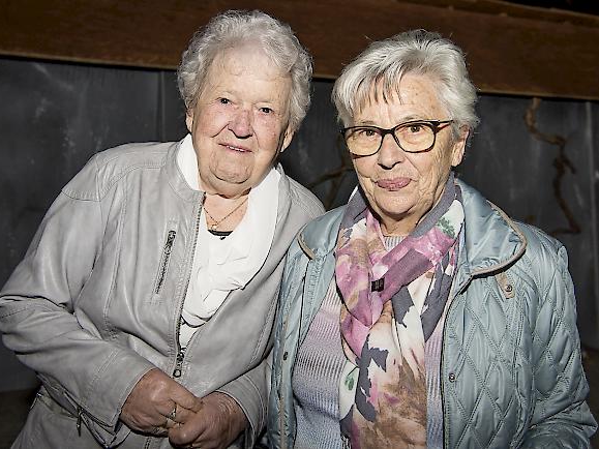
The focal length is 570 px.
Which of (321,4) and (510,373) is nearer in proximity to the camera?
(510,373)

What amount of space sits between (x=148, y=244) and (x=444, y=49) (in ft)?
2.94

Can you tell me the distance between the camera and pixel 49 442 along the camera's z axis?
148cm

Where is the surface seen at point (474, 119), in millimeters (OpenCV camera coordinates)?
(451, -271, 1478)

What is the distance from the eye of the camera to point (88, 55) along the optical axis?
107 inches

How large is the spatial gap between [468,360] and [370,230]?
1.50 ft

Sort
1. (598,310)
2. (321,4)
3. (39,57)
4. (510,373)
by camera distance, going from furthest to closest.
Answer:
1. (598,310)
2. (321,4)
3. (39,57)
4. (510,373)

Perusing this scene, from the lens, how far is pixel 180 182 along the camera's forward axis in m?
1.52

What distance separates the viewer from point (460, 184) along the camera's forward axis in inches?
60.7

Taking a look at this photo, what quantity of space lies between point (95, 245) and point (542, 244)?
1.11m

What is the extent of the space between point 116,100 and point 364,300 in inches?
83.1

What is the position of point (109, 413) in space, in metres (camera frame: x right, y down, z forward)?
(-0.46, 0.45, 1.37)

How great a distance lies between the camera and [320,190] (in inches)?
135

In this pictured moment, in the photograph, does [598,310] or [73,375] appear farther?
[598,310]

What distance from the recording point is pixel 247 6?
2.98 metres

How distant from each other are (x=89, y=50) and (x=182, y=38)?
0.45 m

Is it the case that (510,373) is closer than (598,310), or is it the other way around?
(510,373)

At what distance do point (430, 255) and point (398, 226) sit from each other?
16 cm

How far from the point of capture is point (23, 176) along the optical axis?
2.86 metres

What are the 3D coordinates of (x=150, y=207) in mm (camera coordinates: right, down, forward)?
(-388, -44, 1489)

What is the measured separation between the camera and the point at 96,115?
117 inches

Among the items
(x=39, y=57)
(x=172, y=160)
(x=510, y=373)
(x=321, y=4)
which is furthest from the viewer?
(x=321, y=4)

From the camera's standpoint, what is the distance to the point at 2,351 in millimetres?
2888
